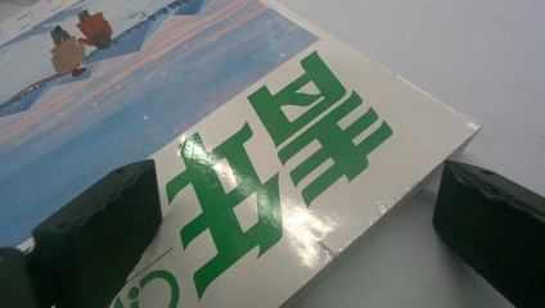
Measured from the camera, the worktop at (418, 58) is 13.1 cm away.
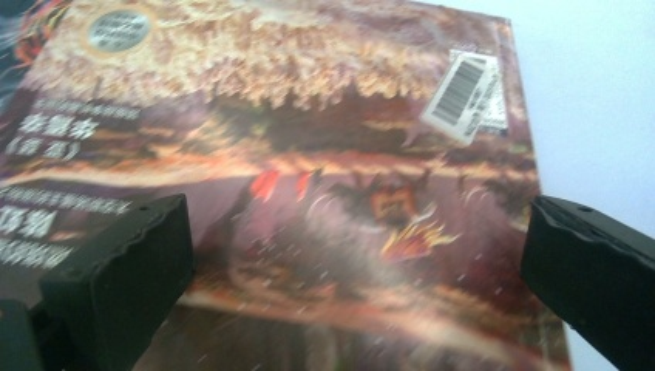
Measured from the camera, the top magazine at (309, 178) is 10.1 cm away.
